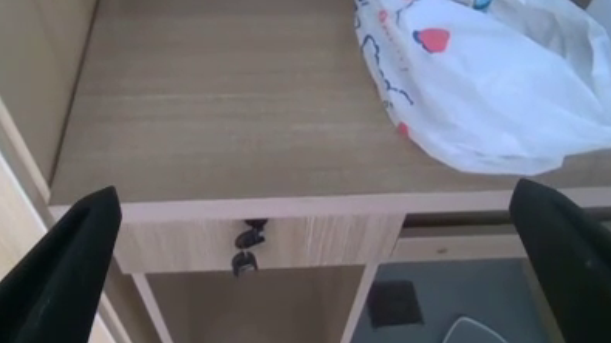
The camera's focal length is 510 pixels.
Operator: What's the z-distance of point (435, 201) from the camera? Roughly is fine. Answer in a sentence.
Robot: The distance from the camera to point (435, 201) is 0.46 m.
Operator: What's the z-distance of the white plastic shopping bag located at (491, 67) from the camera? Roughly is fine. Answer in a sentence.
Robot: The distance from the camera to the white plastic shopping bag located at (491, 67) is 0.42 m.
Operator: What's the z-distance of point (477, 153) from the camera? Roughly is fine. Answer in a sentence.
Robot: The distance from the camera to point (477, 153) is 0.45 m.
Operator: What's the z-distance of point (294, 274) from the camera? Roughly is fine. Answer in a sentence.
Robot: The distance from the camera to point (294, 274) is 1.04 m.
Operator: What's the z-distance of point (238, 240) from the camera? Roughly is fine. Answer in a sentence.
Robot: The distance from the camera to point (238, 240) is 0.48 m.
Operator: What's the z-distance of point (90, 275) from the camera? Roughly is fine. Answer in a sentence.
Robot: The distance from the camera to point (90, 275) is 0.11 m.
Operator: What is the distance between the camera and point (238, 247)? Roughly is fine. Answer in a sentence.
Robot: The camera is separated from point (238, 247) by 0.51 m.
